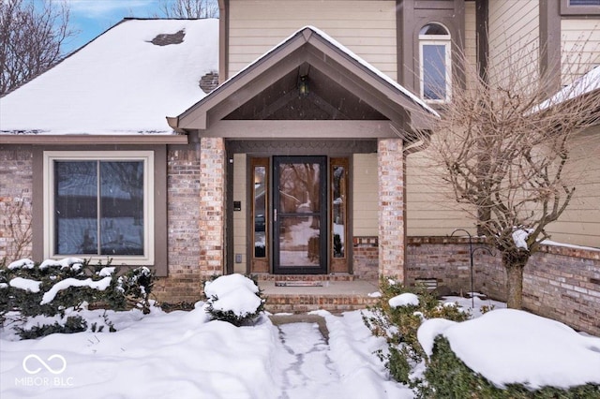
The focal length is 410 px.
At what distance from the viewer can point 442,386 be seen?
2898mm

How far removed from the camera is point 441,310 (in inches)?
164

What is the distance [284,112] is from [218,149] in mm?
1627

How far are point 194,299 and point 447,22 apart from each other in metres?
7.38

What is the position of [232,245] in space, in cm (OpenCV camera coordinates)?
(-134, 93, 820)

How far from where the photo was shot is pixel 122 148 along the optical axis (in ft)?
22.7

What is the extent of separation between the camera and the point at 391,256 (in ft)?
21.6

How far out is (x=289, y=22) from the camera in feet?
27.0

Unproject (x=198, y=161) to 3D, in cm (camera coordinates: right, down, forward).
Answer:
(-175, -65, 704)

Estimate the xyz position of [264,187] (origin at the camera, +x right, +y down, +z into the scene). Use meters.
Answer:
(-0.74, -0.25, 8.60)

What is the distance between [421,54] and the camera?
849 centimetres

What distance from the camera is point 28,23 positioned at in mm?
17469

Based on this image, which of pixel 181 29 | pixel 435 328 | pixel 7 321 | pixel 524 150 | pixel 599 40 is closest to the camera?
pixel 435 328

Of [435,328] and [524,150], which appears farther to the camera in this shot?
[524,150]

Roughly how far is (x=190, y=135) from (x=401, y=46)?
468 cm

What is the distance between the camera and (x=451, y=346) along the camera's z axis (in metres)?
2.83

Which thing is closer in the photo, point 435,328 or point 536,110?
point 435,328

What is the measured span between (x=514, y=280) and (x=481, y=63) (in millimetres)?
5363

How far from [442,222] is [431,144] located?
13.0 feet

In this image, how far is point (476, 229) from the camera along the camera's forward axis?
8.35 metres

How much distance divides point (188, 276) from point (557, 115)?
19.0ft

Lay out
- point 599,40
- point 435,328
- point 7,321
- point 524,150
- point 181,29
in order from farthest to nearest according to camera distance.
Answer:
1. point 181,29
2. point 599,40
3. point 7,321
4. point 524,150
5. point 435,328
